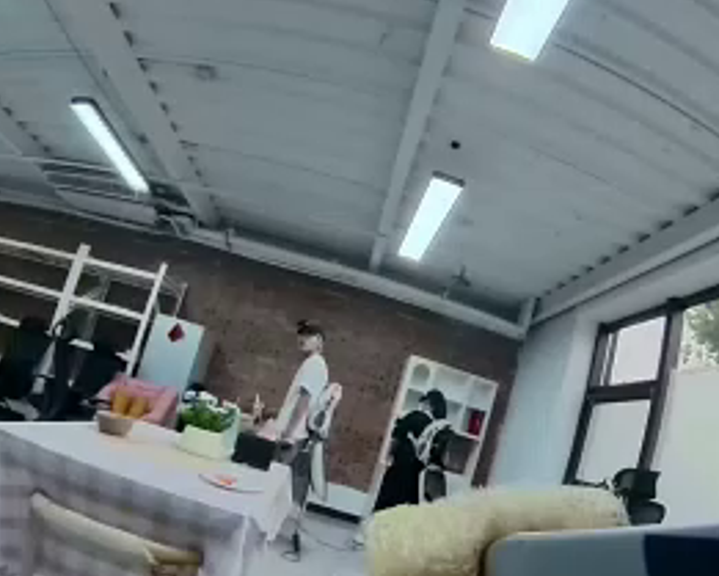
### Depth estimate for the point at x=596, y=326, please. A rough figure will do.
373 centimeters

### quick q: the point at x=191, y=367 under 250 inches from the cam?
Yes

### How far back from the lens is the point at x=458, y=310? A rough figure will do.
451 centimeters

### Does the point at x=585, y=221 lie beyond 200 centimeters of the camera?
Yes

